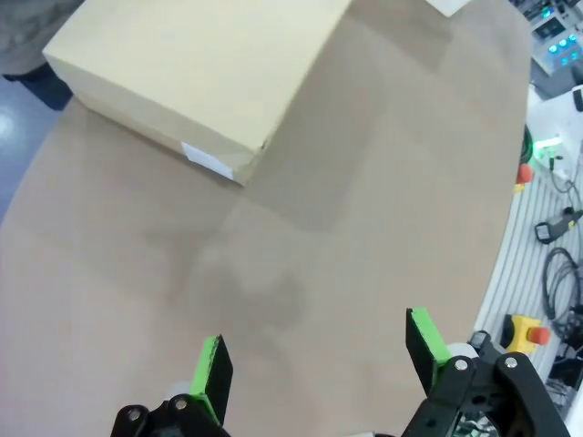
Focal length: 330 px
Distance of the surface at (506, 143) from the lens?
A: 0.994 meters
B: 0.311 meters
C: 0.458 meters
D: 0.675 meters
Answer:
C
From the camera, how far is the surface at (397, 388)?
A: 0.264 meters
B: 0.188 meters
C: 0.519 meters
D: 0.370 meters
Answer:
D
At what distance from the camera does the surface at (406, 89) appear?
A: 0.748 meters
B: 0.415 meters
Answer:
B
Find the distance between the surface at (326, 352) and the camera.
A: 0.352 meters
B: 0.189 meters
Answer:
A
